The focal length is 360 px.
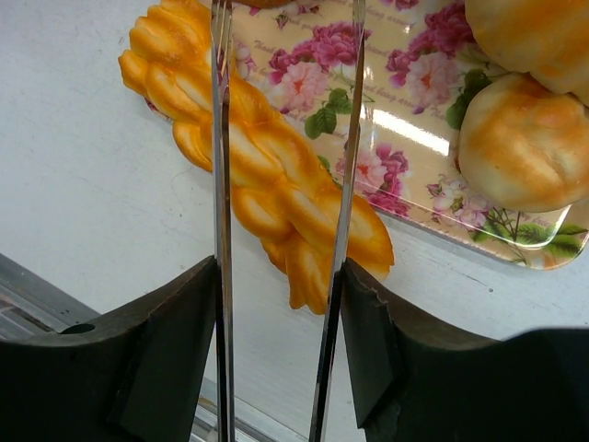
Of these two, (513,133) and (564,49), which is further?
(513,133)

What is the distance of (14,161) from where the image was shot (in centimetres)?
29.8

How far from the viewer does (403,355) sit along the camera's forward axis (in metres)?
0.065

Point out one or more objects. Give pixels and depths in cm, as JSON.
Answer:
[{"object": "twisted loaf", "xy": [276, 193], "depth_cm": 20.9}, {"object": "worktop", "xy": [83, 203], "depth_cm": 28.7}, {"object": "tray", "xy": [405, 129], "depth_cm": 22.7}]

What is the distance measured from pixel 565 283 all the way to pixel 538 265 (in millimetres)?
29

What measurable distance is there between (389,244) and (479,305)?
0.077 metres

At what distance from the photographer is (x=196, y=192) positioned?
0.870ft

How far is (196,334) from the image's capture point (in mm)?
114

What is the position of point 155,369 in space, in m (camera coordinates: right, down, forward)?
(-0.032, 0.033, 0.082)

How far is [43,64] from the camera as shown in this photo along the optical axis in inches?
11.26

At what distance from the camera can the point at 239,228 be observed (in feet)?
0.851

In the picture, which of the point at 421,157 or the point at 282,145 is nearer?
the point at 282,145

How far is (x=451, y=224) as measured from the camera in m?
0.222

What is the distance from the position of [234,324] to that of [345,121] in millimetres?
164

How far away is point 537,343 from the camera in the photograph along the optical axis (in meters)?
0.034

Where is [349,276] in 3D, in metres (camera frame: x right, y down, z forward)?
(0.019, 0.017, 0.124)

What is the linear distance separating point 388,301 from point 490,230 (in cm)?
15.8

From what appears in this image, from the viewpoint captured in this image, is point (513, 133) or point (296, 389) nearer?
point (513, 133)
